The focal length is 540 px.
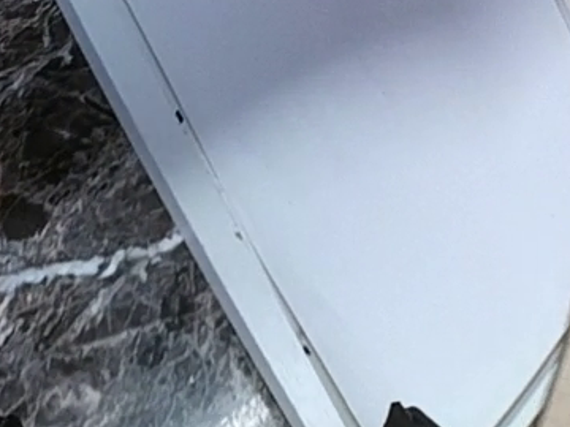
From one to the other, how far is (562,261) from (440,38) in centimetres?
16.4

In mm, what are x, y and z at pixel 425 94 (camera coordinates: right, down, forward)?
(73, -60, 270)

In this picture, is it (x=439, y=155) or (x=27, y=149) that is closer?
(x=27, y=149)

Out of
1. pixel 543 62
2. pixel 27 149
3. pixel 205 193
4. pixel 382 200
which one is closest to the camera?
pixel 27 149

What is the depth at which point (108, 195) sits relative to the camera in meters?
0.185

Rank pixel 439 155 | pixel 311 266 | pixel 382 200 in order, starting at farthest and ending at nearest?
pixel 439 155
pixel 382 200
pixel 311 266

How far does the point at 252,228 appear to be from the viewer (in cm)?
20.9

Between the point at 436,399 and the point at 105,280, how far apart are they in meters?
0.173

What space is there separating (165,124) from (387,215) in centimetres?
11.4

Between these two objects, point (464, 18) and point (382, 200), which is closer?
point (382, 200)

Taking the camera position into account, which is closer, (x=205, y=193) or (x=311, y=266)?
(x=205, y=193)

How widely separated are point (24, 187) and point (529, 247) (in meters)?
0.272

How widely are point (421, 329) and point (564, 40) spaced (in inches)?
9.82

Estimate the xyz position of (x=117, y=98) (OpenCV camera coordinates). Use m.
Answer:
(-0.058, -0.040, 0.181)

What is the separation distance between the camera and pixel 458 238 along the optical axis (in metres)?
0.274

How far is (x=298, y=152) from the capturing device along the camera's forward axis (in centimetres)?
22.6

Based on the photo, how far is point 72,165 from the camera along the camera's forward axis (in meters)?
0.178

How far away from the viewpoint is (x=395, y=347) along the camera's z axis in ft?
0.801

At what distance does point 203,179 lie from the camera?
0.638ft

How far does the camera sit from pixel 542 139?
1.058 ft

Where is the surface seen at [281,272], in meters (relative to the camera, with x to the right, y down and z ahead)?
(-0.001, 0.023, 0.215)

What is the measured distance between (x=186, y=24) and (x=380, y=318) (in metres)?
0.151

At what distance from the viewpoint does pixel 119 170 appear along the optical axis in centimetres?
18.7
